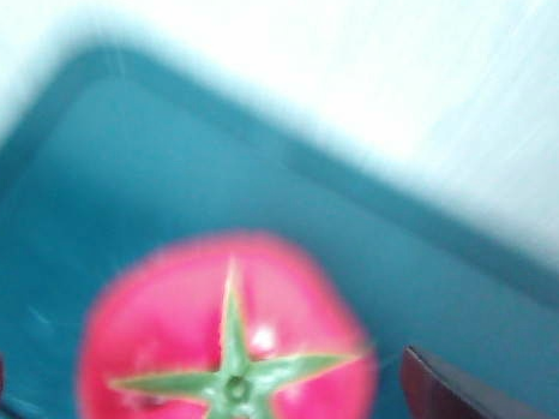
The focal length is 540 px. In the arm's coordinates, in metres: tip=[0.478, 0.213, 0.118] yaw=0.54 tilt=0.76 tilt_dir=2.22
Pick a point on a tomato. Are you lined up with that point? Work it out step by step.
Tomato: pixel (228, 371)
Spot straight below the gripper: (207, 367)
Gap right in the image ~ 0.005 m
Gap up in the image ~ -0.001 m
Image right, in the arm's axes = (cos(yaw), sin(yaw)) = (cos(0.54), sin(0.54)) = (0.858, 0.514)
Image up, in the arm's axes = (-sin(yaw), cos(yaw)) = (-0.514, 0.858)
Move = gap right * image right + gap up * image up = 0.005 * (0.858, 0.514) + (-0.001) * (-0.514, 0.858) = (0.005, 0.002) m
Goal = tip + move = (0.478, 0.213) + (0.005, 0.002) = (0.483, 0.215) m
Length of the move = sqrt(0.005**2 + 0.002**2) = 0.005 m
Lined up (within 0.02 m)? 0.005 < 0.02, so yes
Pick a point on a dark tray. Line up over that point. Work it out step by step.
Dark tray: pixel (128, 159)
Spot straight below the gripper: (207, 367)
Gap right in the image ~ -0.037 m
Gap up in the image ~ 0.090 m
Image right, in the arm's axes = (cos(yaw), sin(yaw)) = (cos(0.54), sin(0.54)) = (0.858, 0.514)
Image up, in the arm's axes = (-sin(yaw), cos(yaw)) = (-0.514, 0.858)
Move = gap right * image right + gap up * image up = -0.037 * (0.858, 0.514) + 0.090 * (-0.514, 0.858) = (-0.078, 0.058) m
Goal = tip + move = (0.478, 0.213) + (-0.078, 0.058) = (0.400, 0.271) m
Length of the move = sqrt((-0.078)**2 + 0.058**2) = 0.097 m
Lined up to begin with (within 0.02 m)? 0.097 >= 0.02, so no
